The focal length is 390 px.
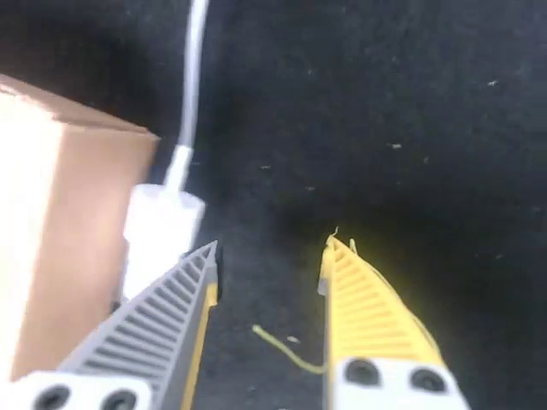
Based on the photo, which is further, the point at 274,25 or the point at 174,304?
the point at 274,25

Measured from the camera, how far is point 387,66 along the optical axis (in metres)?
0.138

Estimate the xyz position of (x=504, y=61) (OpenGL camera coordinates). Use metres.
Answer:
(0.081, 0.047, -0.131)

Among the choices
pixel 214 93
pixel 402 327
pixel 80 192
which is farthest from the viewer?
pixel 214 93

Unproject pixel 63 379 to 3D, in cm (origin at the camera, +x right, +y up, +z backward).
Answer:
(-3.7, -3.3, -7.1)

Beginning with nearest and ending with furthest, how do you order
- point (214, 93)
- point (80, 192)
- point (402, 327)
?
point (402, 327), point (80, 192), point (214, 93)

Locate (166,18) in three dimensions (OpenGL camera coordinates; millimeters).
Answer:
(-38, 72, -154)

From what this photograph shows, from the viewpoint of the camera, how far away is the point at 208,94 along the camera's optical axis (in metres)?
0.152

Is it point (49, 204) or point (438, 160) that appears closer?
point (49, 204)

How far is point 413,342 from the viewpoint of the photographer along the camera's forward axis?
87 mm

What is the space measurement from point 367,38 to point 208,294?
10.3 centimetres

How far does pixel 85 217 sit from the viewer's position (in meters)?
0.124

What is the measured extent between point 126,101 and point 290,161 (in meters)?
0.073

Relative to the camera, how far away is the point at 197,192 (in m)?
0.156

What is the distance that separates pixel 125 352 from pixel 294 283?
78mm

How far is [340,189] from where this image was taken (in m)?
0.144

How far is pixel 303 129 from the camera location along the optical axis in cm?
14.6

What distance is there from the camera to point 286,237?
5.89 inches

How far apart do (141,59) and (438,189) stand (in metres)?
0.124

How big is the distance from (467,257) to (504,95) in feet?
0.185

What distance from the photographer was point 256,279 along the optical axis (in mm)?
153

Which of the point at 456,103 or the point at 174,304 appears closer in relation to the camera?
the point at 174,304

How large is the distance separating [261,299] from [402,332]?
0.072 m
